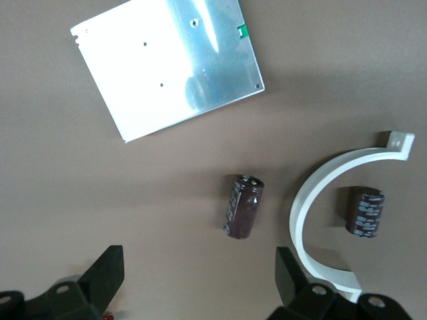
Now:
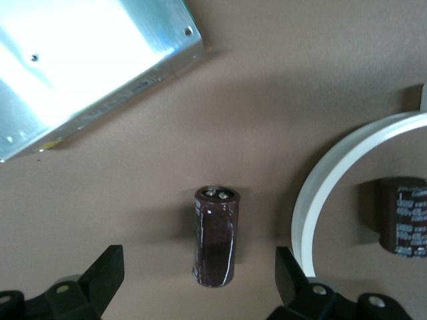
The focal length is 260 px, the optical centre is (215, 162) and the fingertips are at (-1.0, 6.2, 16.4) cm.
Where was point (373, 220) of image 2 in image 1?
[344, 211]
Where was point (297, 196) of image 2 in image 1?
[298, 190]
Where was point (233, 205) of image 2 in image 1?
[259, 189]
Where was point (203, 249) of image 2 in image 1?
[235, 215]
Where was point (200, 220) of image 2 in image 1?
[237, 196]
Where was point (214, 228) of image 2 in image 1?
[245, 202]
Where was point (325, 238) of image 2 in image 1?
[311, 219]
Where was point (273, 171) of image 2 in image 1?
[286, 171]
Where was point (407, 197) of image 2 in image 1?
[366, 200]
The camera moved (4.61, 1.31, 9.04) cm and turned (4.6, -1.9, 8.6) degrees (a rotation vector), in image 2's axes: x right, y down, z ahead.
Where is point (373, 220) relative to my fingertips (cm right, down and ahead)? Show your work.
Match in image 1: (344, 211)
Lens distortion: small
Corrected for the turn = (344, 211) rotated by (-4.6, 1.9, -8.6) degrees = (365, 213)
Parallax in x = 365 - 373 = -8 px, too small to triangulate
Depth by eye ~ 18.8 cm
Right of the camera ~ 11.6 cm
Down from the camera ~ 4.2 cm
Offset = (right, down, depth) - fingertips = (11.6, 4.2, 18.8) - (-1.0, 6.2, 16.4) = (12.6, -2.0, 2.4) cm
Between the fingers? no
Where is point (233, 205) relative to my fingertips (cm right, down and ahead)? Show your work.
Match in image 1: (259, 189)
Lens distortion: small
Corrected for the turn = (259, 189) rotated by (-4.6, 1.9, -8.6) degrees = (274, 203)
Parallax in x = 274 - 233 = 41 px
Pixels from centre = 274 - 215 = 59 px
Depth = (focal length * move right - pixels from centre * move ahead) / parallax = (260 * 4.61 - 59 * 9.04) / 41 = (1198.6 - 533.36) / 41 = 665.24 / 41 = 16.2 cm
Right of the camera = (x - centre x) * depth / focal length = (233 - 215) * 16.2 / 260 = 1.1 cm
Down from the camera = (y - centre y) * depth / focal length = (205 - 162) * 16.2 / 260 = 2.7 cm
Offset = (right, down, depth) - fingertips = (1.1, 2.7, 16.2) - (-1.0, 6.2, 16.4) = (2.1, -3.5, -0.2) cm
Between the fingers? no
